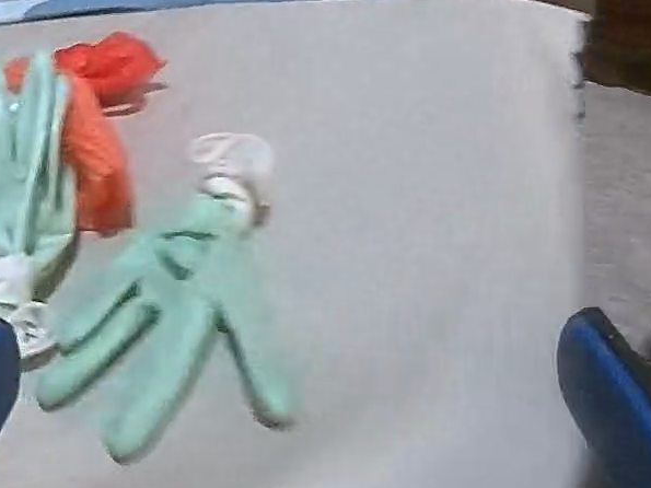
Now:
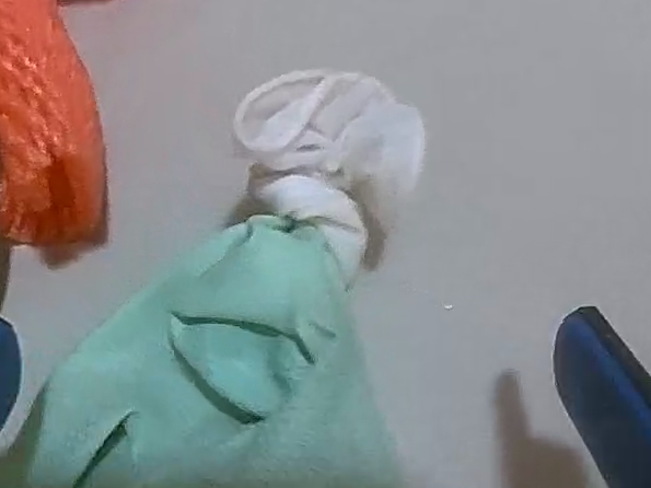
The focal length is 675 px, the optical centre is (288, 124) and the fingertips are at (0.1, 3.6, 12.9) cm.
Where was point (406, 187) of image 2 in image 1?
[265, 179]
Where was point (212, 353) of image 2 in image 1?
[176, 249]
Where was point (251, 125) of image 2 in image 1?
[196, 154]
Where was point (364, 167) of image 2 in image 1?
[248, 173]
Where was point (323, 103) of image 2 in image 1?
[230, 146]
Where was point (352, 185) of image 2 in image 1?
[245, 182]
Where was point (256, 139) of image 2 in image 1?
[199, 161]
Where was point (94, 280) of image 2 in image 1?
[126, 237]
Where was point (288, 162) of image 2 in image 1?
[212, 170]
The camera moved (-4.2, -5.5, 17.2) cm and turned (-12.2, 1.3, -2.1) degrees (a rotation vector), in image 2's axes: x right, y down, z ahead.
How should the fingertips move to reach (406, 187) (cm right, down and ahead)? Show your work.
Same point in image 1: (265, 179)
Lens distortion: small
Corrected for the turn = (265, 179) rotated by (12.2, -1.3, 2.1) degrees = (250, 33)
Parallax in x = 250 - 406 = -156 px
Pixels from centre = 250 - 288 = -38 px
Depth = (focal length * move right - pixels from centre * move ahead) / parallax = (675 * (-4.2) - (-38) * 17.2) / (-156) = (-2835 - (-653.6)) / (-156) = -2181.4 / (-156) = 14.0 cm
Right of the camera = (x - centre x) * depth / focal length = (406 - 288) * 14.0 / 675 = 2.4 cm
Down from the camera = (y - centre y) * depth / focal length = (187 - 124) * 14.0 / 675 = 1.3 cm
From the fingertips = (right, down, depth) - fingertips = (2.4, 1.3, 14.0) - (0.1, 3.6, 12.9) = (2.3, -2.3, 1.1) cm
If I closed now, would that point be between the fingertips? no
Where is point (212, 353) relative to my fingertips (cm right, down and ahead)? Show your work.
Same point in image 1: (176, 249)
Lens distortion: small
Corrected for the turn = (176, 249) rotated by (12.2, -1.3, 2.1) degrees = (160, 100)
Parallax in y = 100 - 353 = -253 px
Pixels from centre = 100 - 124 = -24 px
Depth = (focal length * move down - pixels from centre * move ahead) / parallax = (675 * (-5.5) - (-24) * 17.2) / (-253) = (-3712.5 - (-412.8)) / (-253) = -3299.7 / (-253) = 13.0 cm
Right of the camera ≈ -1.5 cm
Down from the camera ≈ 4.6 cm
From the fingertips = (right, down, depth) - fingertips = (-1.5, 4.6, 13.0) - (0.1, 3.6, 12.9) = (-1.6, 1.0, 0.1) cm
If I closed now, would that point be between the fingertips? yes
